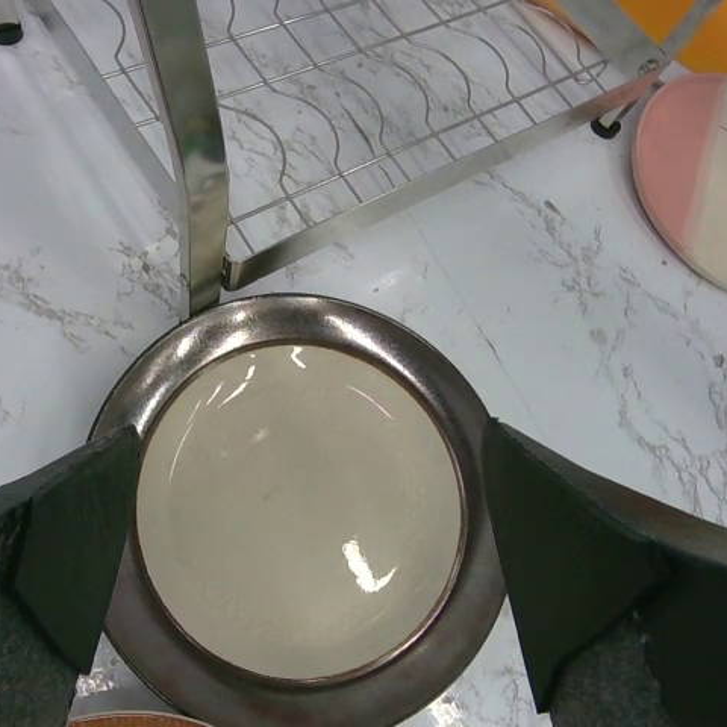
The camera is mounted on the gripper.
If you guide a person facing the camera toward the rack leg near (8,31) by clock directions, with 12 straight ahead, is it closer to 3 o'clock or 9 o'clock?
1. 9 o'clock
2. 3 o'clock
2

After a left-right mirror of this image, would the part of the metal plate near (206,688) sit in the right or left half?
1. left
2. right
2

